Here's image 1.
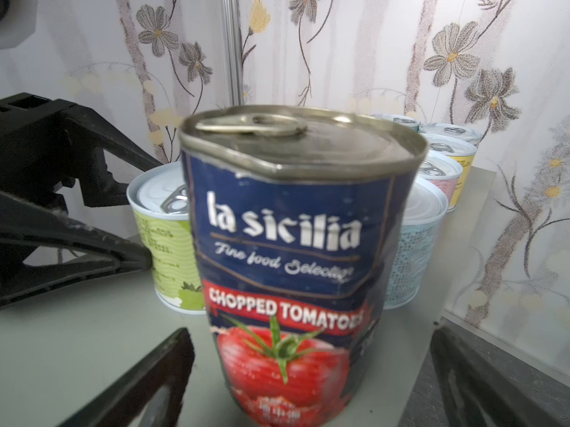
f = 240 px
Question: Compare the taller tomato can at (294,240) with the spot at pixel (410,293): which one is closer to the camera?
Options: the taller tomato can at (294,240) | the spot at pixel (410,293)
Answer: the taller tomato can at (294,240)

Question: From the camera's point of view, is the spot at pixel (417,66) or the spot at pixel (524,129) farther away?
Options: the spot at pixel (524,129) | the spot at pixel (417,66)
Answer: the spot at pixel (417,66)

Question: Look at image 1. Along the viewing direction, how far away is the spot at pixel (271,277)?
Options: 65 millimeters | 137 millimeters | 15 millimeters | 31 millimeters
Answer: 65 millimeters

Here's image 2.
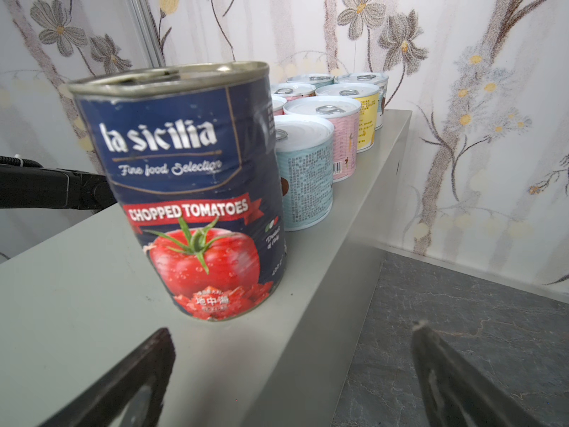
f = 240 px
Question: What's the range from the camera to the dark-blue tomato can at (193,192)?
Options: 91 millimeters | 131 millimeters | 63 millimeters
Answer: 91 millimeters

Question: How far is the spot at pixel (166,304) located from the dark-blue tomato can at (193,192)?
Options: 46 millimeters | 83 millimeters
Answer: 83 millimeters

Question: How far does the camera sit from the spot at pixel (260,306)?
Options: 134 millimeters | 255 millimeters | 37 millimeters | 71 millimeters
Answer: 134 millimeters

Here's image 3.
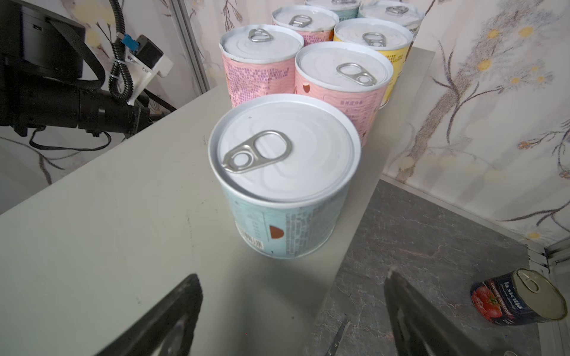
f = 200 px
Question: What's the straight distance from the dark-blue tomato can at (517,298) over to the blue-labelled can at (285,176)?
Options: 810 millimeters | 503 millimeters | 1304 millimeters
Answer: 503 millimeters

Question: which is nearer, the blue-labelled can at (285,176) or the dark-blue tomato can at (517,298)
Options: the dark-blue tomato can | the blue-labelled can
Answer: the blue-labelled can

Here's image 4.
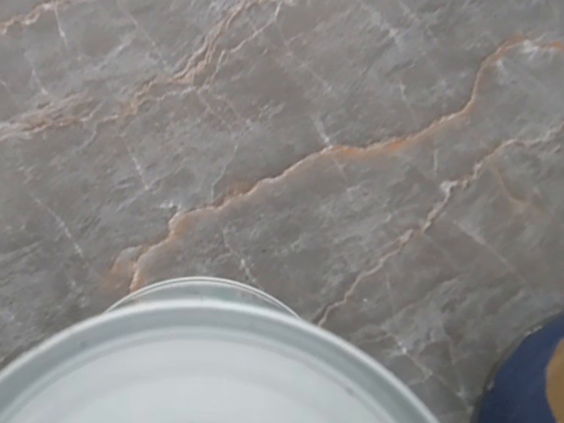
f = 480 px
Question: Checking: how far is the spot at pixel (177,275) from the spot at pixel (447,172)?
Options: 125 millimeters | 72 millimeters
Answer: 72 millimeters

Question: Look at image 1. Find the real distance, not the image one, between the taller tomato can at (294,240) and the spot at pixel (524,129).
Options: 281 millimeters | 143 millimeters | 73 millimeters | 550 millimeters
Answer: 550 millimeters

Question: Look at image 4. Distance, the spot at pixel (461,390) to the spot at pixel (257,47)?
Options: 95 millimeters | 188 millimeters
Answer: 95 millimeters

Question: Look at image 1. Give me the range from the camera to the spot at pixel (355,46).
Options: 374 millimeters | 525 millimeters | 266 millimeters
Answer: 525 millimeters

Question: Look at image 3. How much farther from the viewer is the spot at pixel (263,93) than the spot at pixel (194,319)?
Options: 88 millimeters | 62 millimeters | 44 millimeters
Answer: 88 millimeters

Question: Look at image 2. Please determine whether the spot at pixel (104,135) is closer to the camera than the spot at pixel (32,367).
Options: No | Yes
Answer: Yes

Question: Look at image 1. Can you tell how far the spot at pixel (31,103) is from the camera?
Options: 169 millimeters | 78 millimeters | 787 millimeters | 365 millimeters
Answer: 169 millimeters

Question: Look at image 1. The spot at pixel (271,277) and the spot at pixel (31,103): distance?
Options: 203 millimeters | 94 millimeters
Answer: 203 millimeters

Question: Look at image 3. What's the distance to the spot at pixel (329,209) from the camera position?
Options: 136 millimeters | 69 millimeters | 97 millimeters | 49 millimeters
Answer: 97 millimeters

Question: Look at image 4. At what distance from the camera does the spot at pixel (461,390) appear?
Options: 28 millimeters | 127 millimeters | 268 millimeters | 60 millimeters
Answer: 127 millimeters

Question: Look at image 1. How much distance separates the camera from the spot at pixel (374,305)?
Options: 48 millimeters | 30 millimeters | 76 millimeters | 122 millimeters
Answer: 76 millimeters

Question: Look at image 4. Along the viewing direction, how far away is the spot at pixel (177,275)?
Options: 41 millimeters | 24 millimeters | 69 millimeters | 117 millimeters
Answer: 117 millimeters

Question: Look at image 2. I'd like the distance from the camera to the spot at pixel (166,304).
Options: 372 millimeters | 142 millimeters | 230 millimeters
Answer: 142 millimeters

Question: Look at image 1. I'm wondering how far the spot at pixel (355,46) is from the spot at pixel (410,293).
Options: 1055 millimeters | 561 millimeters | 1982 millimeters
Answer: 561 millimeters

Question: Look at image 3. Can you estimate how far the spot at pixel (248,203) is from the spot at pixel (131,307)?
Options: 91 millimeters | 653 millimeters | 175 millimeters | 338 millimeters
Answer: 91 millimeters

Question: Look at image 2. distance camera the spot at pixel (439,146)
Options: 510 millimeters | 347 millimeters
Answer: 510 millimeters

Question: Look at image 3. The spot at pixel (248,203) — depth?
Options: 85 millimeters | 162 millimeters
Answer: 85 millimeters

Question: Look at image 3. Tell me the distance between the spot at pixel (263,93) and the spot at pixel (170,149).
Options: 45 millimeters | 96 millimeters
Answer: 96 millimeters

